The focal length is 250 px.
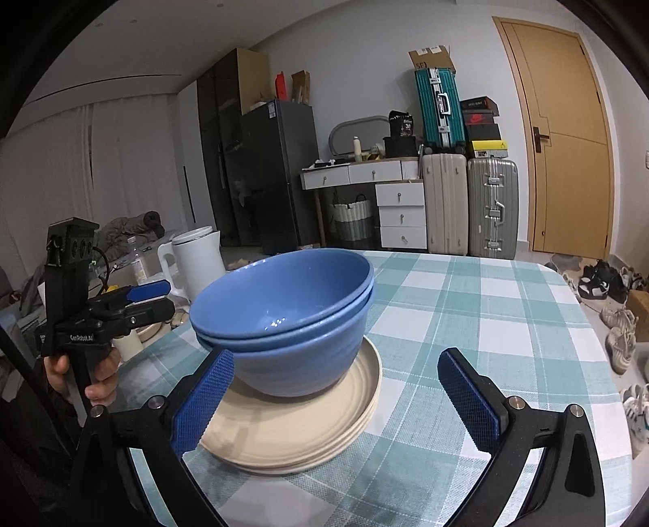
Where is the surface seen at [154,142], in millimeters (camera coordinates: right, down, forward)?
(-2363, -1766, 2196)

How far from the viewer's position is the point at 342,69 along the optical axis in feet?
5.520

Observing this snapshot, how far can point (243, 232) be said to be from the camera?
2.558 m

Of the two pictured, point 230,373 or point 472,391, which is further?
point 230,373

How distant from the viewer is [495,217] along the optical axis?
50.64 inches

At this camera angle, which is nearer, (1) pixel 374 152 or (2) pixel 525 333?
(2) pixel 525 333

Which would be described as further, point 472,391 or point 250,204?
point 250,204

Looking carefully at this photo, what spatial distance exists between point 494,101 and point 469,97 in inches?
8.48

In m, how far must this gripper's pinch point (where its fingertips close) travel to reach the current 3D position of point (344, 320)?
0.026

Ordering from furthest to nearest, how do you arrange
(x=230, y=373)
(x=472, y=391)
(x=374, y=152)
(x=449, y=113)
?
(x=374, y=152) → (x=449, y=113) → (x=230, y=373) → (x=472, y=391)

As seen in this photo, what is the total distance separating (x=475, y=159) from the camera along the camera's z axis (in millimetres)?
1233

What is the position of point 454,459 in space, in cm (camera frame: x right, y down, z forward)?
(9.3, 14.2, 13.8)

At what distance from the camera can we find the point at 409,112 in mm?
1645

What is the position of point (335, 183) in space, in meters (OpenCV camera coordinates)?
(-0.005, -0.706, 1.745)

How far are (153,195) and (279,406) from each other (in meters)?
3.385

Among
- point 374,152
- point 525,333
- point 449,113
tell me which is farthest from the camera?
point 374,152

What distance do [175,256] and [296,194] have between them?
154.2 centimetres

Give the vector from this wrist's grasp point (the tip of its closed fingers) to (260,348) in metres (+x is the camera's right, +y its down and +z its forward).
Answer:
(-0.045, 0.004, 0.006)

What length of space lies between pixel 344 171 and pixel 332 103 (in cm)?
89.9

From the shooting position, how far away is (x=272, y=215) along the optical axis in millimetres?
2135

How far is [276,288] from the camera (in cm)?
27.3

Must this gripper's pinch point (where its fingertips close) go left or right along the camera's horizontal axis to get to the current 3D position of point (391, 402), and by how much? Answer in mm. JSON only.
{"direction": "right", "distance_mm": 50}

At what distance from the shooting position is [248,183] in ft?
7.017

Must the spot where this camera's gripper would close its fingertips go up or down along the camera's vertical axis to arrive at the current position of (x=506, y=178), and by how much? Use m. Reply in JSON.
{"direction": "up", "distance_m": 0.643}

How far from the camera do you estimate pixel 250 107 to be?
189.9 centimetres

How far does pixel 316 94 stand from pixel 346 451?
2.610m

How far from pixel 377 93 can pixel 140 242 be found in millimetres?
2230
